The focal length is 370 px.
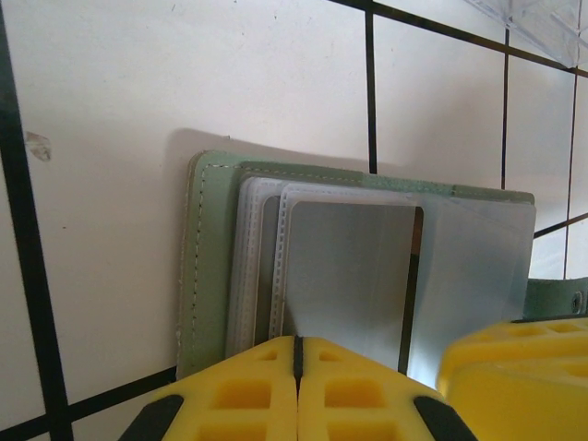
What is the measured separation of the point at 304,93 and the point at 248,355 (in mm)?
73

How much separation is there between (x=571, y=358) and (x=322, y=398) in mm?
72

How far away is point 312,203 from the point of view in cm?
9.1

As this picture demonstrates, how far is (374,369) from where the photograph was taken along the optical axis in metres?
0.073

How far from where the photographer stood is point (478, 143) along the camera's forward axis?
0.554 ft

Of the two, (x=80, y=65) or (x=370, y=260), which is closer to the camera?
(x=80, y=65)

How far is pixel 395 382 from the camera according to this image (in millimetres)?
67

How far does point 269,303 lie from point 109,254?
3.8 cm

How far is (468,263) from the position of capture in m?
0.139

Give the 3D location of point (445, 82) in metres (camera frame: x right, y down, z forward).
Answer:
(0.062, -0.056, 0.149)

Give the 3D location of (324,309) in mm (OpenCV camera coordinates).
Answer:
(8, 24, 98)

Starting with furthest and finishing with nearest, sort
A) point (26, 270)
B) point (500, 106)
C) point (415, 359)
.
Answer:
point (500, 106), point (415, 359), point (26, 270)

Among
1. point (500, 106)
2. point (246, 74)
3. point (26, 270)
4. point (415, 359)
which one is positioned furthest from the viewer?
point (500, 106)

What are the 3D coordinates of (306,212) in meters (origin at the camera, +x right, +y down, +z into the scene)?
(0.003, -0.002, 0.091)

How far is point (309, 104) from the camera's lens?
0.354ft

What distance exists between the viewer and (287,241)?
0.089 m

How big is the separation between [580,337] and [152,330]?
0.379ft

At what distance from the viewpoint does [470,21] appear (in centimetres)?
15.6

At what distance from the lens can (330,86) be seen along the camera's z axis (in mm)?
112

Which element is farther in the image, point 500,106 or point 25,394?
point 500,106

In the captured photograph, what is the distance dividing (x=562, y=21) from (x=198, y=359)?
265mm

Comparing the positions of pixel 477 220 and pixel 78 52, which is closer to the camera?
pixel 78 52

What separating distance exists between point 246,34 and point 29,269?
0.242 feet
